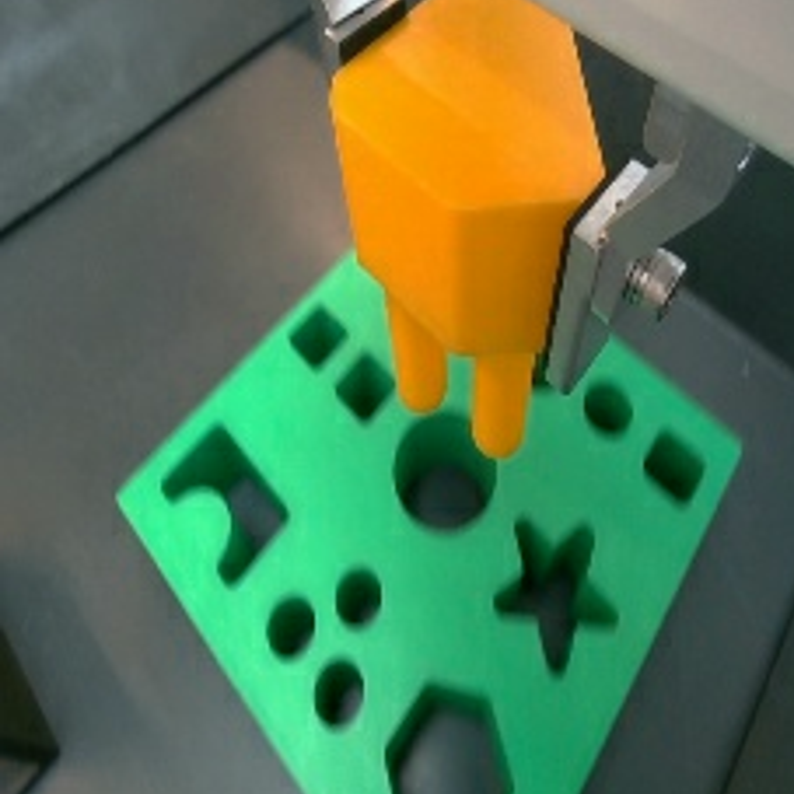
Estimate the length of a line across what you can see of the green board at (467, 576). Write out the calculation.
Physical size ≈ 24.2 cm
Edge pixels: (174, 437), (642, 659)
Size in pixels = sqrt((642 - 174)^2 + (659 - 437)^2) = 518 px
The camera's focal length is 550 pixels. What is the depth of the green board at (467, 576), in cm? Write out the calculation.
Distance = focal length * physical size / size in pixels = 550 * 24.2 / 518 = 25.7 cm
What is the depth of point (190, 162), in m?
0.445
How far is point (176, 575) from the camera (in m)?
0.254
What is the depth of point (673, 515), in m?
0.265
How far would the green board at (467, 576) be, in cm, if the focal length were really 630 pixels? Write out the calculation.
Distance = focal length * physical size / size in pixels = 630 * 24.2 / 518 = 29.4 cm
